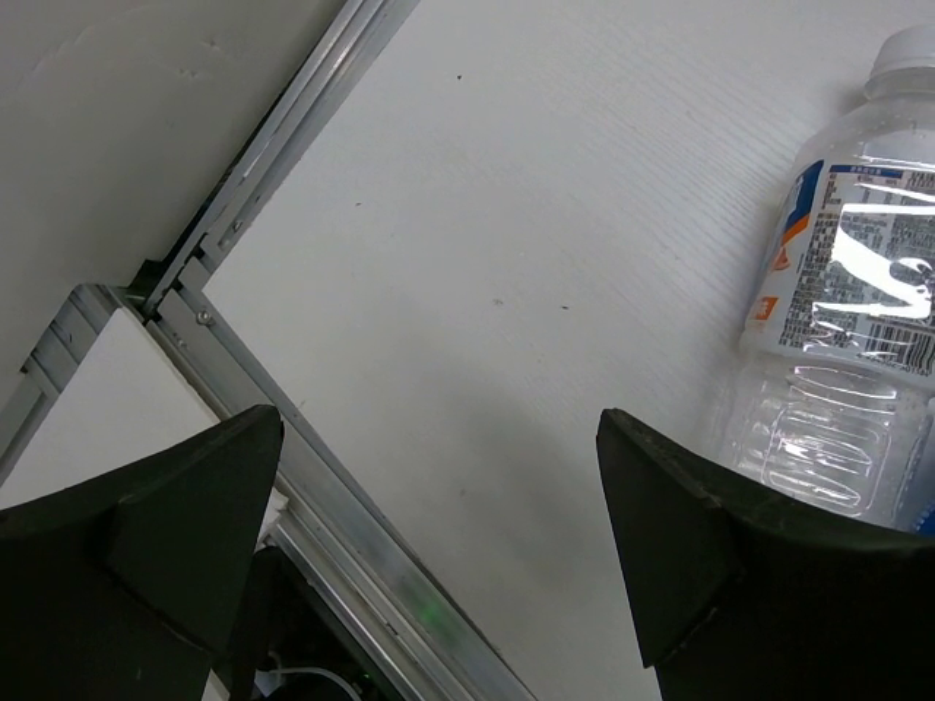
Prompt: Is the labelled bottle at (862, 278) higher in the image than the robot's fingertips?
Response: Yes.

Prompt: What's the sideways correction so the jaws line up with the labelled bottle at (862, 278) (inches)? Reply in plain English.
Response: Best guess: 5.7 inches right.

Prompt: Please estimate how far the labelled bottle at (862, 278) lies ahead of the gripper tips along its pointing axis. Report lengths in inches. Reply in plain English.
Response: Around 2.5 inches to go.

